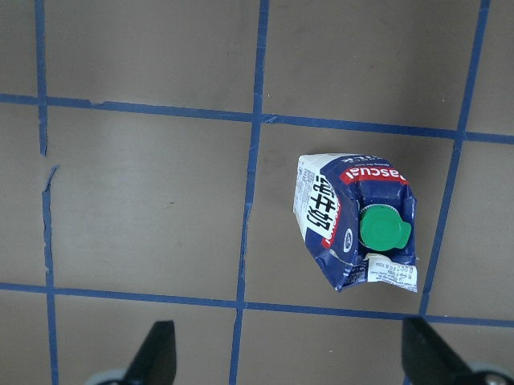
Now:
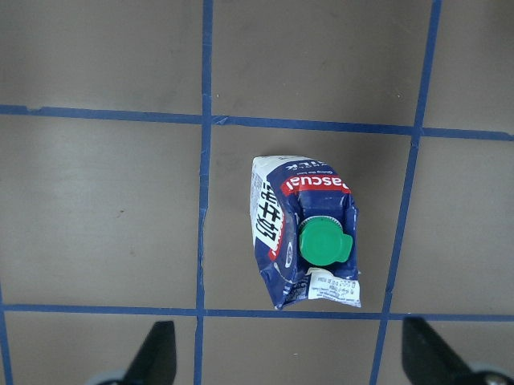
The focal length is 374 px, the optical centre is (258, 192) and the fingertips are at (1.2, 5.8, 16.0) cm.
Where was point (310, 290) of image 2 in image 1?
[369, 274]
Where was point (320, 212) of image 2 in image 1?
[380, 200]
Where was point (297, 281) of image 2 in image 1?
[356, 265]
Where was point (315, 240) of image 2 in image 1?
[375, 227]
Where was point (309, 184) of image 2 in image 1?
[368, 175]
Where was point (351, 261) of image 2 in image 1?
[409, 248]
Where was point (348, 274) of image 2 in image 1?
[406, 260]
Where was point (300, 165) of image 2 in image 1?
[356, 159]
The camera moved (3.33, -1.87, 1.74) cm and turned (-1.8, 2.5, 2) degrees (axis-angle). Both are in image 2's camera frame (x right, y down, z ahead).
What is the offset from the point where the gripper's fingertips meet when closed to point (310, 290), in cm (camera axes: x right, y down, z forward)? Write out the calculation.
Match in image 1: (369, 274)
Lens distortion: small
Corrected for the turn = (369, 274) rotated by (1.8, -2.5, -2) degrees = (353, 257)
Parallax in x = 353 - 310 = 43 px
Pixels from centre = 353 - 258 = 95 px
Depth = (focal length * move right - pixels from centre * move ahead) / parallax = (374 * 3.33 - 95 * 1.74) / 43 = (1245.42 - 165.3) / 43 = 1080.12 / 43 = 25.1 cm
Right of the camera = (x - centre x) * depth / focal length = (310 - 258) * 25.1 / 374 = 3.5 cm
Down from the camera = (y - centre y) * depth / focal length = (290 - 192) * 25.1 / 374 = 6.6 cm
From the fingertips = (right, down, depth) - fingertips = (3.5, 6.6, 25.1) - (1.2, 5.8, 16.0) = (2.3, 0.8, 9.1) cm
Between the fingers? no
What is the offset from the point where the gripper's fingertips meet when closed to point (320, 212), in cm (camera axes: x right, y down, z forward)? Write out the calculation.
Match in image 1: (380, 200)
Lens distortion: small
Corrected for the turn = (380, 200) rotated by (1.8, -2.5, -2) degrees = (362, 184)
Parallax in x = 362 - 320 = 42 px
Pixels from centre = 362 - 258 = 104 px
Depth = (focal length * move right - pixels from centre * move ahead) / parallax = (374 * 3.33 - 104 * 1.74) / 42 = (1245.42 - 180.96) / 42 = 1064.46 / 42 = 25.3 cm
Right of the camera = (x - centre x) * depth / focal length = (320 - 258) * 25.3 / 374 = 4.2 cm
Down from the camera = (y - centre y) * depth / focal length = (212 - 192) * 25.3 / 374 = 1.4 cm
From the fingertips = (right, down, depth) - fingertips = (4.2, 1.4, 25.3) - (1.2, 5.8, 16.0) = (3.0, -4.4, 9.3) cm
Between the fingers? no
